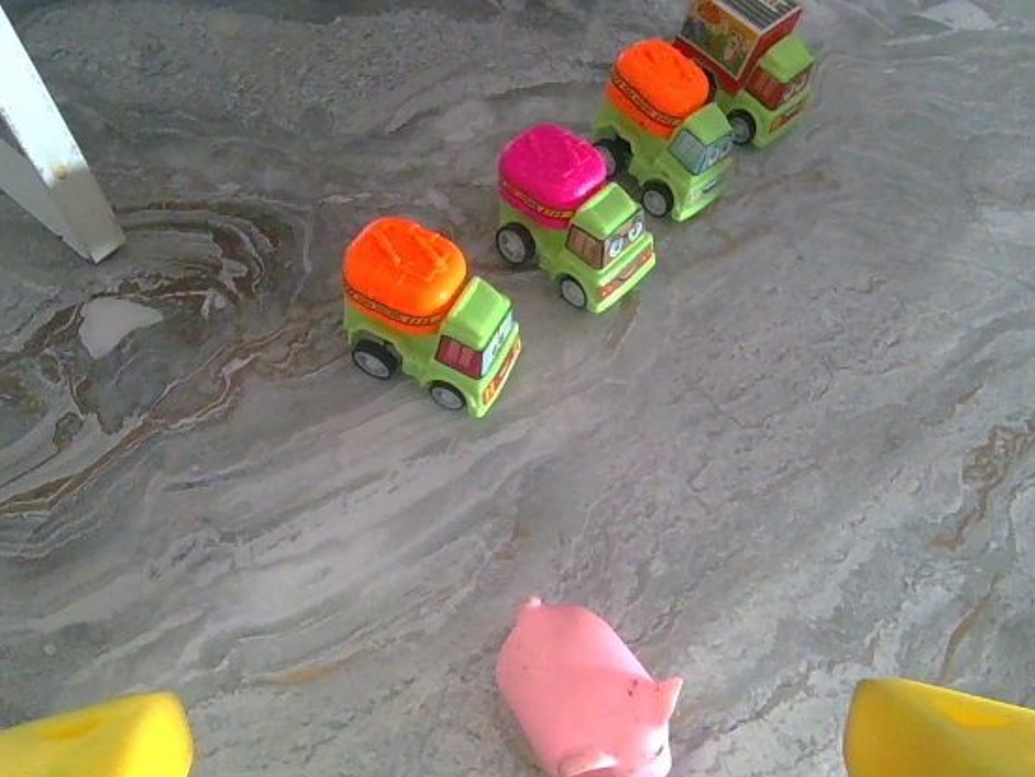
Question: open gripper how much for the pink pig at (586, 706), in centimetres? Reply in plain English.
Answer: Measured across, the pink pig at (586, 706) comes to 3 centimetres.

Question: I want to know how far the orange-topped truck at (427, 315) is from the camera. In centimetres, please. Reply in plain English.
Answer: The orange-topped truck at (427, 315) is at a depth of 18 centimetres.

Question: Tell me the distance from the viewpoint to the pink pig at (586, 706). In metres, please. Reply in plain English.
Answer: The distance between the lens and the pink pig at (586, 706) is 0.16 metres.

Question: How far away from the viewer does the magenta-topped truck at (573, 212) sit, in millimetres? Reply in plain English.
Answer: The camera sees the magenta-topped truck at (573, 212) at a depth of 208 millimetres.

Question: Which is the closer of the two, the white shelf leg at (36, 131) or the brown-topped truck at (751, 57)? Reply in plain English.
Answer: For the white shelf leg at (36, 131) versus the brown-topped truck at (751, 57), closer to the camera is the white shelf leg.

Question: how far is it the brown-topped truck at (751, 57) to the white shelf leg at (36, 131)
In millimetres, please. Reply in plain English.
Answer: The 3D distance between the brown-topped truck at (751, 57) and the white shelf leg at (36, 131) comes to 214 millimetres.

